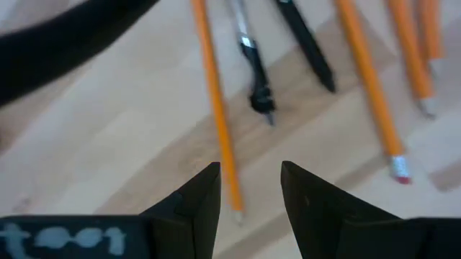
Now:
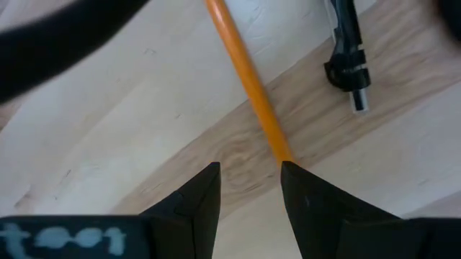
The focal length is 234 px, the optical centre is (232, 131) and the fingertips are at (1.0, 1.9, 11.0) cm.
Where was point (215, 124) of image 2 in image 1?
[181, 135]
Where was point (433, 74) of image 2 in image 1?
[315, 103]
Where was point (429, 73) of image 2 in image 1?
[312, 102]
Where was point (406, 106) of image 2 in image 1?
[301, 123]
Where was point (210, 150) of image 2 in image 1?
[177, 156]
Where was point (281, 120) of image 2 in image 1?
[230, 131]
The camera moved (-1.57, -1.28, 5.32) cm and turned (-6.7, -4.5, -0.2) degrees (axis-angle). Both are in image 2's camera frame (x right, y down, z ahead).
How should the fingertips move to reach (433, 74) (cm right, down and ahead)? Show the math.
Same point in image 1: (315, 103)
Lens distortion: small
With the camera's turn undone = (315, 103) rotated by (6.7, 4.5, 0.2) degrees = (339, 74)
Shift in x = 339 - 433 = -94 px
Pixels from centre = 339 - 232 = 107 px
Depth = (focal length * move right - pixels from centre * move ahead) / shift = (234 * (-1.57) - 107 * 5.32) / (-94) = (-367.38 - 569.24) / (-94) = -936.62 / (-94) = 10.0 cm
Right of the camera ≈ 8.7 cm
Down from the camera ≈ -2.5 cm
Offset = (right, down, depth) - fingertips = (8.7, -2.5, 10.0) - (1.0, 1.9, 11.0) = (7.7, -4.4, -1.0) cm
If I closed now, would that point be between the fingertips? no
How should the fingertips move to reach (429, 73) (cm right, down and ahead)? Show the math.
Same point in image 1: (312, 102)
Lens distortion: small
With the camera's turn undone = (312, 102) rotated by (6.7, 4.5, 0.2) degrees = (335, 73)
Shift in x = 335 - 429 = -94 px
Pixels from centre = 335 - 232 = 103 px
Depth = (focal length * move right - pixels from centre * move ahead) / shift = (234 * (-1.57) - 103 * 5.32) / (-94) = (-367.38 - 547.96) / (-94) = -915.34 / (-94) = 9.7 cm
Right of the camera = (x - centre x) * depth / focal length = (429 - 232) * 9.7 / 234 = 8.2 cm
Down from the camera = (y - centre y) * depth / focal length = (73 - 131) * 9.7 / 234 = -2.4 cm
Offset = (right, down, depth) - fingertips = (8.2, -2.4, 9.7) - (1.0, 1.9, 11.0) = (7.2, -4.3, -1.3) cm
If I closed now, would that point be between the fingertips? no
